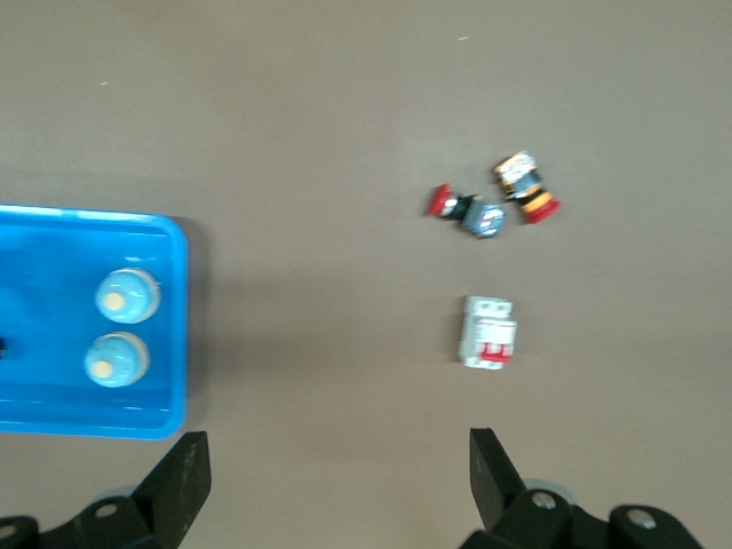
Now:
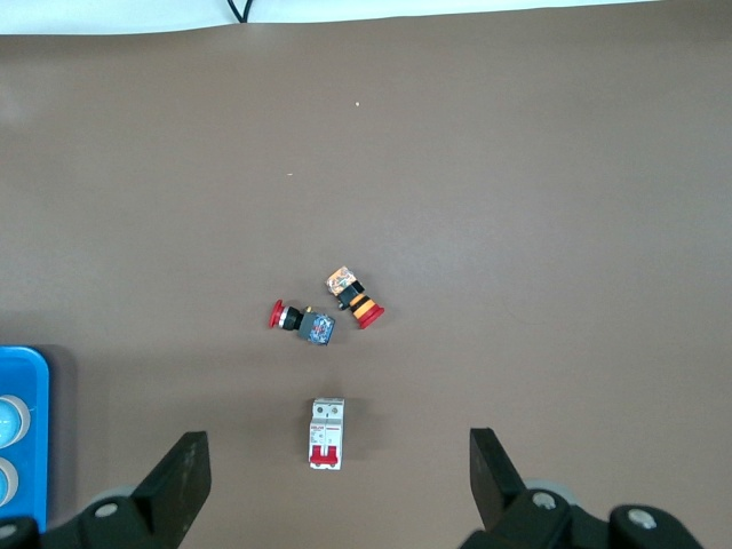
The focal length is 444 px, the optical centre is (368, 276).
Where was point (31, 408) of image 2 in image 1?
[160, 283]
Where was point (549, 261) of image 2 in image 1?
out of view
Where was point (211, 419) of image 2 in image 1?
[356, 309]
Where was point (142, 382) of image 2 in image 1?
[283, 265]
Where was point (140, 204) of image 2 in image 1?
[288, 60]
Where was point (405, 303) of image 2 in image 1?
[579, 199]
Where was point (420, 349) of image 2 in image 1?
[588, 250]
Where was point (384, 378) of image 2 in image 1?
[547, 278]
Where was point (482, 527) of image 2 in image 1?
on the gripper
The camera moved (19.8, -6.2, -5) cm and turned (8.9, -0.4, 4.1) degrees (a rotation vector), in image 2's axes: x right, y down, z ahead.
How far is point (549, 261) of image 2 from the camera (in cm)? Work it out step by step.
Same point in image 1: out of view, so can't triangulate
Depth ≈ 57.3 cm
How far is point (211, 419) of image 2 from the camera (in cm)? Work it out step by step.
Same point in image 1: (356, 309)
Lens distortion: small
Corrected for the turn = (356, 309) rotated by (-8.9, 0.4, -4.1) degrees = (364, 380)
Parallax in x = 364 − 211 = 153 px
Pixels from centre = 364 − 368 = -4 px
Depth = (focal length × move right − pixels from centre × move ahead) / parallax = (444 × 19.8 − (-4) × (-5)) / 153 = (8791.2 − 20) / 153 = 8771.2 / 153 = 57.3 cm
